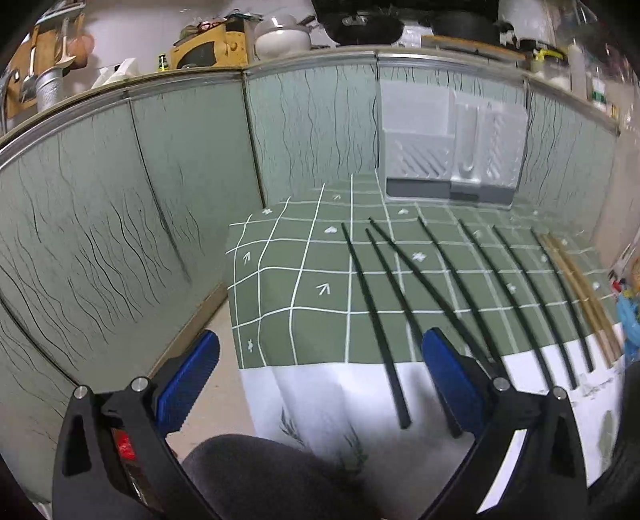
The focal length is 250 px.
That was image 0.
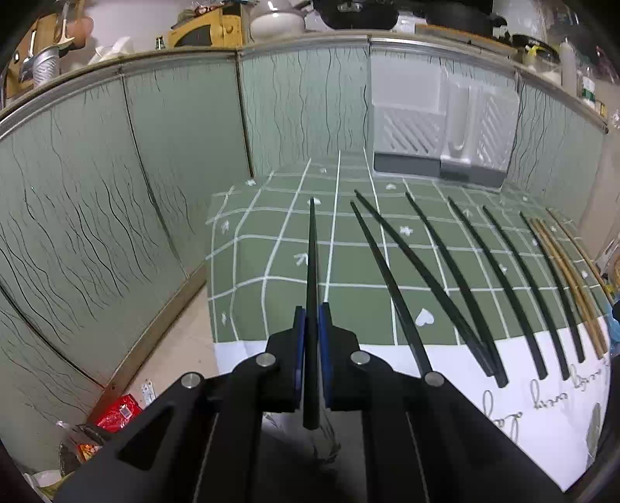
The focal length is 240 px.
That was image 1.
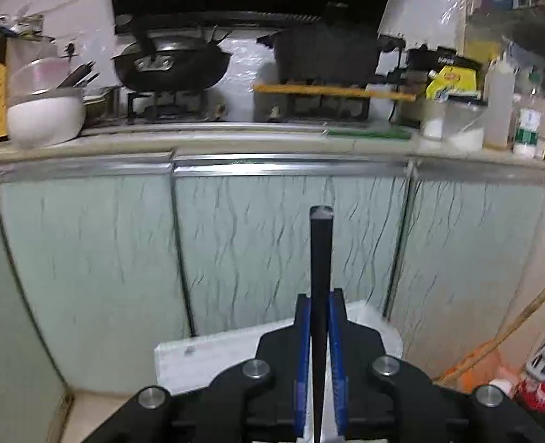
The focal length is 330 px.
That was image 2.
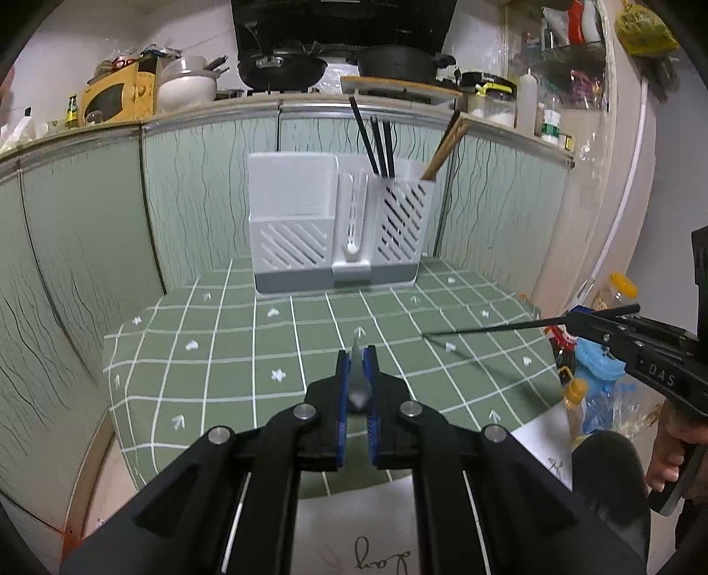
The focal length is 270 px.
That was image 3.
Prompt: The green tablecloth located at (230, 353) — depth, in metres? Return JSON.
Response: {"estimate_m": 0.265}

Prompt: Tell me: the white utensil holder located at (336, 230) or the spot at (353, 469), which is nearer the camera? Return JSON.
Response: {"estimate": "spot at (353, 469)"}

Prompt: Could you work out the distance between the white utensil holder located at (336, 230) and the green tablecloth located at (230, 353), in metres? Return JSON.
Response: {"estimate_m": 0.196}

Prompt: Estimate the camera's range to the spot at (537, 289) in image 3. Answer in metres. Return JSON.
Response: {"estimate_m": 0.835}

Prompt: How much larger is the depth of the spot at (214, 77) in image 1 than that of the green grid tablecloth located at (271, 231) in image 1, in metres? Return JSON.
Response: {"estimate_m": 0.323}

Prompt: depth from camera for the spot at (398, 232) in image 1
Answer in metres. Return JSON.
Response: {"estimate_m": 0.224}

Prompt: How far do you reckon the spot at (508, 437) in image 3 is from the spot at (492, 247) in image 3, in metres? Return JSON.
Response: {"estimate_m": 0.807}

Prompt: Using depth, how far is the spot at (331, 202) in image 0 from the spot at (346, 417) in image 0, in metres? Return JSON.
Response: {"estimate_m": 0.292}

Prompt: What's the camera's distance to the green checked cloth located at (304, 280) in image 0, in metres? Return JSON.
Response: {"estimate_m": 0.233}

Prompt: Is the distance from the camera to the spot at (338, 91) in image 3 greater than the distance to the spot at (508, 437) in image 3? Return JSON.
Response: {"estimate": true}

